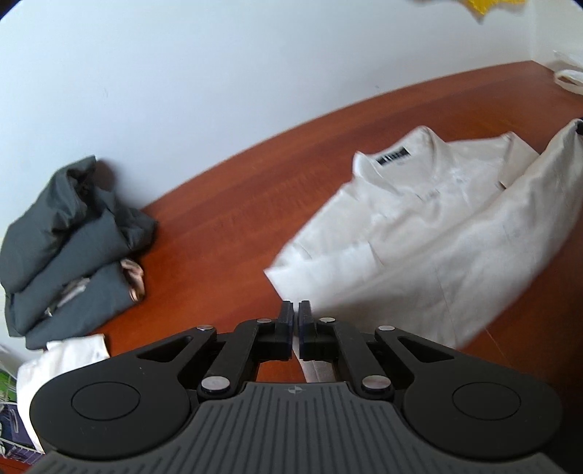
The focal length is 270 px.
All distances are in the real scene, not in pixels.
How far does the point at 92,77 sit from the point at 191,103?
23.2 cm

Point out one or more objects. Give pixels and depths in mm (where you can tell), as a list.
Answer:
- white cloth (62, 357)
- dark grey folded garment (72, 241): 358 mm

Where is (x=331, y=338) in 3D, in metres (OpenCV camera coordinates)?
(0.014, 0.036, 0.100)

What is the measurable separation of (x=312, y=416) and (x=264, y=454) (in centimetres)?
1.5

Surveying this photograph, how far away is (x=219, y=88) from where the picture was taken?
0.470m

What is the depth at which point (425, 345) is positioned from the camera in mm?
77

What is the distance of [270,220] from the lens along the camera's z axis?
0.408 metres

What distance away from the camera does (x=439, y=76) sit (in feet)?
1.885

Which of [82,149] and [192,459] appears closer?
[192,459]

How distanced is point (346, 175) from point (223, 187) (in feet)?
0.771

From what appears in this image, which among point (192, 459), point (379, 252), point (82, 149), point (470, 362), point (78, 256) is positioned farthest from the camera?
point (82, 149)

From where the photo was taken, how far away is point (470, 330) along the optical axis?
0.692 ft

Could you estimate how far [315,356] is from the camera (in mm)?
100

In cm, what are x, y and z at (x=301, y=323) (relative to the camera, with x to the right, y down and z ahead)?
(0.3, 3.4, 11.5)

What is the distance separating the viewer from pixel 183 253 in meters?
0.427

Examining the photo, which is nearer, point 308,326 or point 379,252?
point 308,326

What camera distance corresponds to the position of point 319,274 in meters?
0.307

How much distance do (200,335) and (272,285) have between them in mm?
249
